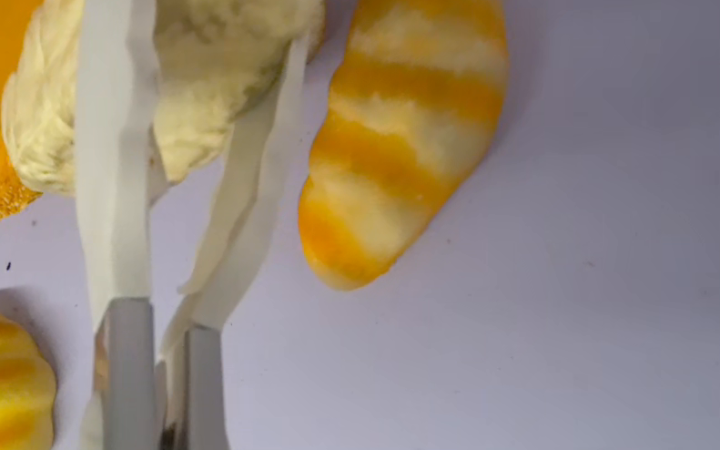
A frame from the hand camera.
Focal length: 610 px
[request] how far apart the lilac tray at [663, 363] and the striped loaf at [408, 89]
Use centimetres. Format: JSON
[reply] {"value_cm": 11.4}
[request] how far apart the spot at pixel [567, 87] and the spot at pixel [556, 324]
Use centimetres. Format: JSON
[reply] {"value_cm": 7.7}
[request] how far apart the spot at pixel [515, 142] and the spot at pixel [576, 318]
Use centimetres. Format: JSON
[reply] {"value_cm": 6.1}
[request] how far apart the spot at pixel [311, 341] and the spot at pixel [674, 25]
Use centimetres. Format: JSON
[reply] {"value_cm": 15.2}
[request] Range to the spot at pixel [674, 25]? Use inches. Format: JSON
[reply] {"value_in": 9.8}
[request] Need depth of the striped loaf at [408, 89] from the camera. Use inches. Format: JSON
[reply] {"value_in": 8.9}
